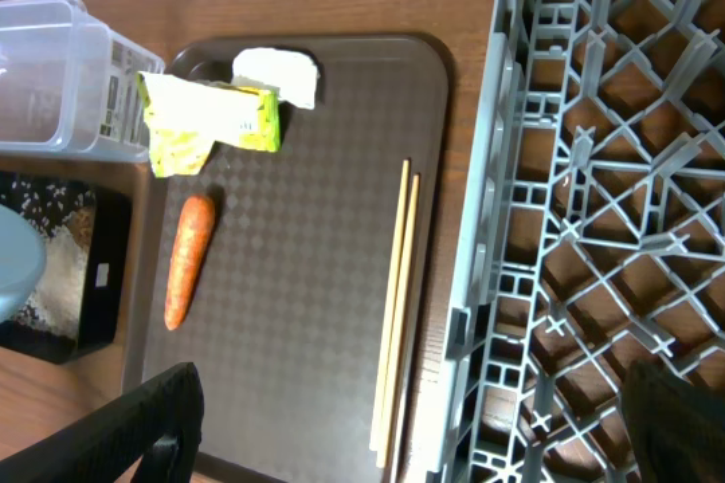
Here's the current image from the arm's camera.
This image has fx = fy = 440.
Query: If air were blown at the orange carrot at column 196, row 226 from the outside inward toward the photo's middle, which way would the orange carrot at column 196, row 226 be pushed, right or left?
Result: Right.
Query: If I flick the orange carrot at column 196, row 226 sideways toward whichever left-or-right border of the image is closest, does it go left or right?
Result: Left.
